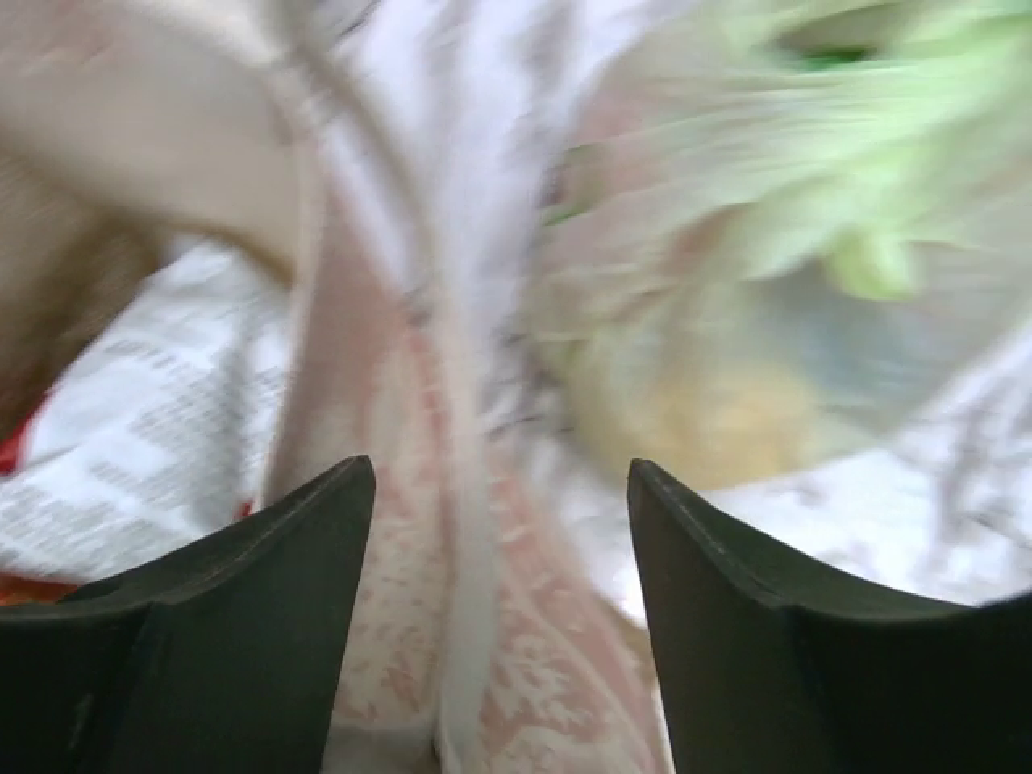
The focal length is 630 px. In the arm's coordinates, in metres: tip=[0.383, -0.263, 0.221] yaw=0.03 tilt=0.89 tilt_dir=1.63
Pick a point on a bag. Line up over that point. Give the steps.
Bag: at (786, 234)
Spot straight below the gripper: (522, 434)
Gap right in the picture ≈ 0.095 m
Gap up in the picture ≈ 0.074 m
Picture right, in the arm's axes = (cos(yaw), sin(yaw)) = (cos(0.03), sin(0.03)) = (1.000, 0.030)
Picture up, in the arm's axes = (-sin(yaw), cos(yaw)) = (-0.030, 1.000)
Move = gap right × picture right + gap up × picture up = 0.095 × (1.000, 0.030) + 0.074 × (-0.030, 1.000) = (0.093, 0.077) m
Goal = tip + move = (0.383, -0.263) + (0.093, 0.077) = (0.476, -0.186) m
Length of the move = √(0.093² + 0.077²) = 0.121 m
Lined up before moving (within 0.02 m)? 0.121 ≥ 0.02, so no
